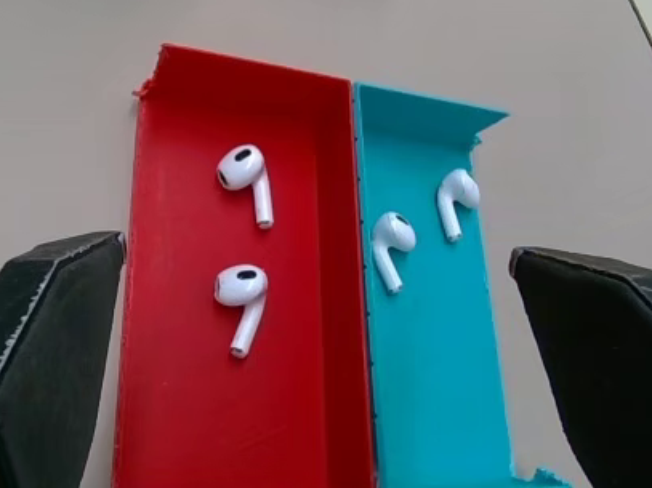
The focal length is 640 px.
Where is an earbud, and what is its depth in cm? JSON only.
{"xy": [242, 170], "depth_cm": 23.0}
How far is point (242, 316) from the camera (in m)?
0.22
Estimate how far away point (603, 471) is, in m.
0.08
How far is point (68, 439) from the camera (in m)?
0.08
